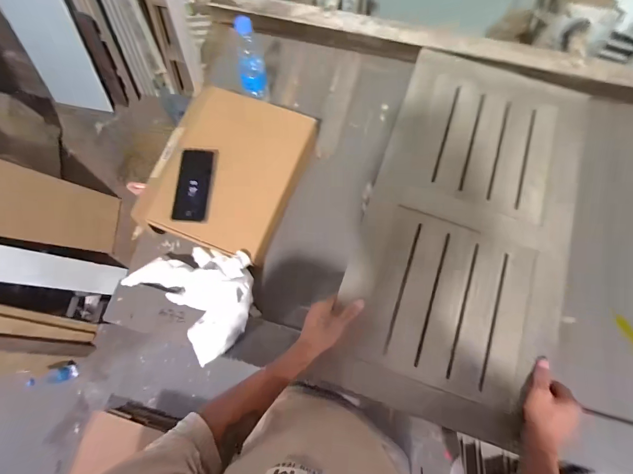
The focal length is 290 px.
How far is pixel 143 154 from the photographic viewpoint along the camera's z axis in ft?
5.824

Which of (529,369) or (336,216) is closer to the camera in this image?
(529,369)

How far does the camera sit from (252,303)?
0.628m

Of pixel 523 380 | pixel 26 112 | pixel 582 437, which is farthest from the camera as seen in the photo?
pixel 26 112

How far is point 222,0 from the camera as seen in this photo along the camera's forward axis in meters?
0.837

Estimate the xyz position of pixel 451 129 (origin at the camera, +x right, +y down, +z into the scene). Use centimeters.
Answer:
(29.7, -23.7, 64.6)

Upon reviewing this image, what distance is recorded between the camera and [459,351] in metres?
0.524

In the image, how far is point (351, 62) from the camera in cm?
75.8

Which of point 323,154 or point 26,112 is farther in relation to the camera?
point 26,112

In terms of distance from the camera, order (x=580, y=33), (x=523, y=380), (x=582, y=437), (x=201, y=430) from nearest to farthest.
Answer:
1. (x=201, y=430)
2. (x=523, y=380)
3. (x=582, y=437)
4. (x=580, y=33)

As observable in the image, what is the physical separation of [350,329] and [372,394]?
4.49 inches

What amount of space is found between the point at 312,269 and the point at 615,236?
692mm

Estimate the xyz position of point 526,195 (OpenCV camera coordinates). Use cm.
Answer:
(43.0, -8.5, 60.1)

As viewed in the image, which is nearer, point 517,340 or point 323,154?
point 517,340

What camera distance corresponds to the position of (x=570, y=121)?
2.066 ft

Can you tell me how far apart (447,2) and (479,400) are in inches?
52.96

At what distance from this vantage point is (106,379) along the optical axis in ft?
4.481

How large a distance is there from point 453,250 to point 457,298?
9.2cm

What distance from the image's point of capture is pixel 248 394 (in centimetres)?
43.5

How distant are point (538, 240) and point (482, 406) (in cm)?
32.3

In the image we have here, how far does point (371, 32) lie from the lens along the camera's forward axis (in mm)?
780

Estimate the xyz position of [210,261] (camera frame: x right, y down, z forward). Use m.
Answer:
(-0.219, 0.051, 0.609)

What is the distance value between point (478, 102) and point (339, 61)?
0.361 meters
